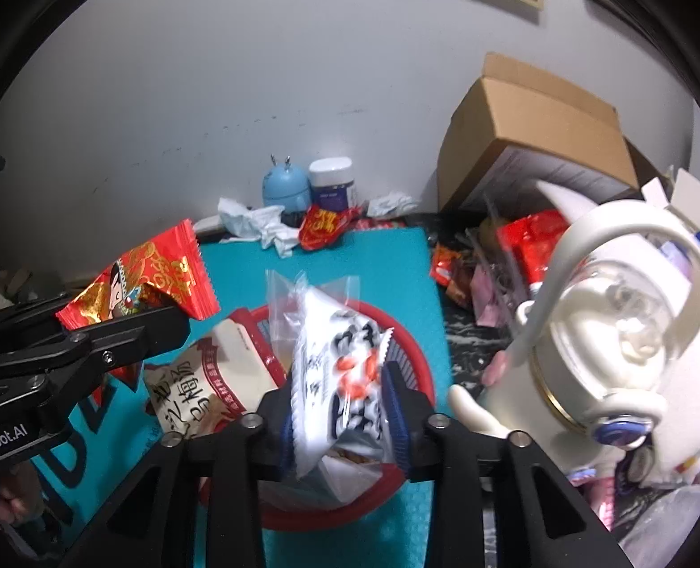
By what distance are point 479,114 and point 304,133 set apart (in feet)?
0.95

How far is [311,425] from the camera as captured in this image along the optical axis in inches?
3.15

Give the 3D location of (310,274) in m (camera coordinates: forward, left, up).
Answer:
(0.347, 0.051, 0.012)

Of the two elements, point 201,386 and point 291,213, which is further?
point 291,213

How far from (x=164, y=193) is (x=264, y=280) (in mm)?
380

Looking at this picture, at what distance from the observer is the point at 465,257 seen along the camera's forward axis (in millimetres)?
356

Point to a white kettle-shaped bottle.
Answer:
(619, 340)

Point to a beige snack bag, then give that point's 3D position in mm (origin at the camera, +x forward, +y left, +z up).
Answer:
(208, 384), at (112, 68, -48)

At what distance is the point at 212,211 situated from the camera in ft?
1.68

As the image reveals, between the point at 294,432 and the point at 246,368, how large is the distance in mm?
66

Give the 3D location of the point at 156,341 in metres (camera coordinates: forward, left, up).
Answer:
(0.086, 0.075, -0.021)

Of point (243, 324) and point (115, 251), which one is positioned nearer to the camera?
point (243, 324)

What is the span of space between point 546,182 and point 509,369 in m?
0.25

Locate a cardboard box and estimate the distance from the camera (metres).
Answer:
(538, 139), 0.194 metres

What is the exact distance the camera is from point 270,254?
1.287 feet

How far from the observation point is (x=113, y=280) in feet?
0.29

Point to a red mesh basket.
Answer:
(413, 348)

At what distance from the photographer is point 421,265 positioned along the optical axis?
1.087 feet

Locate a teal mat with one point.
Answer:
(373, 259)

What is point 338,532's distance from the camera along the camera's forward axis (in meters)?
0.13

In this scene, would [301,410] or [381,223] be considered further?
[381,223]

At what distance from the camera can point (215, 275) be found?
0.37 m
